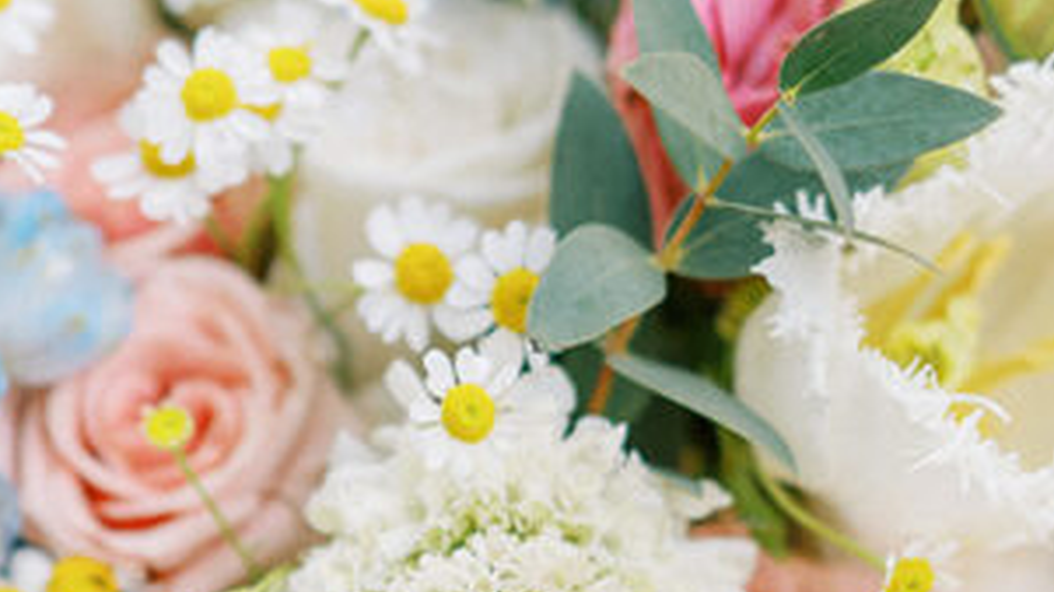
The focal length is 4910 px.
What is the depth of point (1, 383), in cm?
66.5
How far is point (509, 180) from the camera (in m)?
0.675
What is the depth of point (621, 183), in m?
0.652
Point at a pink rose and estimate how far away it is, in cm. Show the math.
Location: (218, 453)
Edges: (71, 551), (302, 306)
Apparent size = √((302 - 71)² + (551 - 306)²) = 337 px
Real size ≈ 4.6 cm
Depth = focal length · real size / apparent size = 4910 · 4.6 / 337 = 67.0 cm
